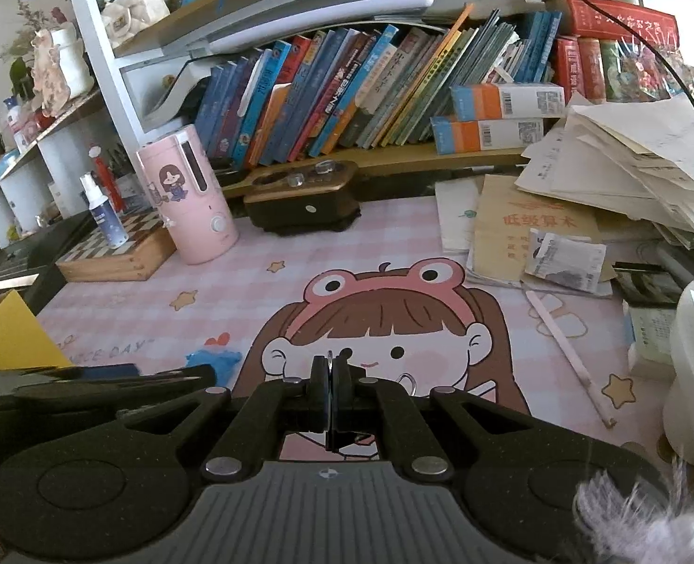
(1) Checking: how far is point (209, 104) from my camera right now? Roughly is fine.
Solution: 48 centimeters
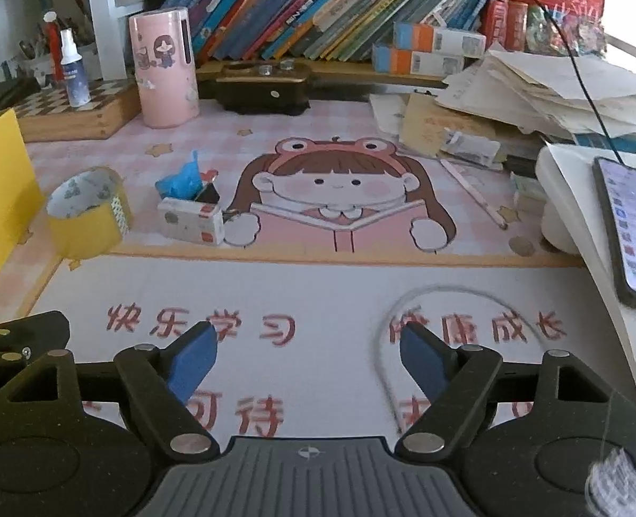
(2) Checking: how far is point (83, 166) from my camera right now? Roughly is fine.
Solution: 42 centimeters
